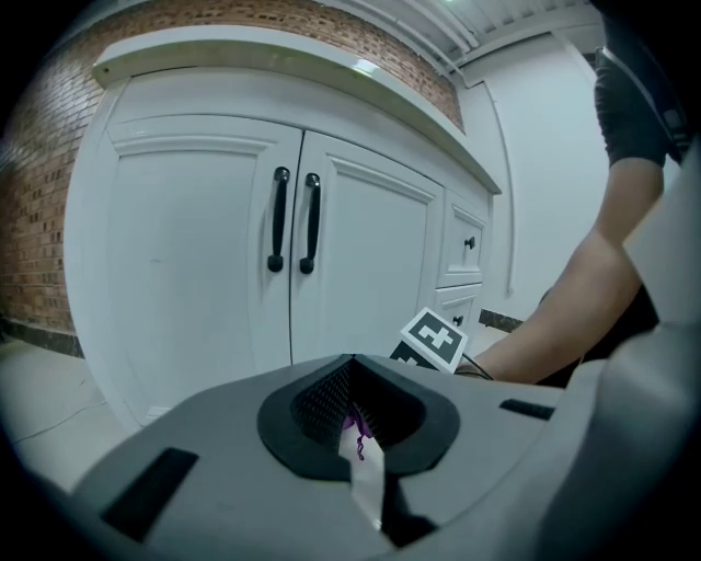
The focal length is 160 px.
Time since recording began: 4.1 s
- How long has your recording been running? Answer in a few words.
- 4.1 s
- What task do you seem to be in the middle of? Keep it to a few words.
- Possibly opening the white cabinet
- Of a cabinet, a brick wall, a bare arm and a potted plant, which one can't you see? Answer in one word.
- Plant
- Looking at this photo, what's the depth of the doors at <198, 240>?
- About 13.9cm
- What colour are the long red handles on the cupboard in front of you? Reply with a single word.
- Black
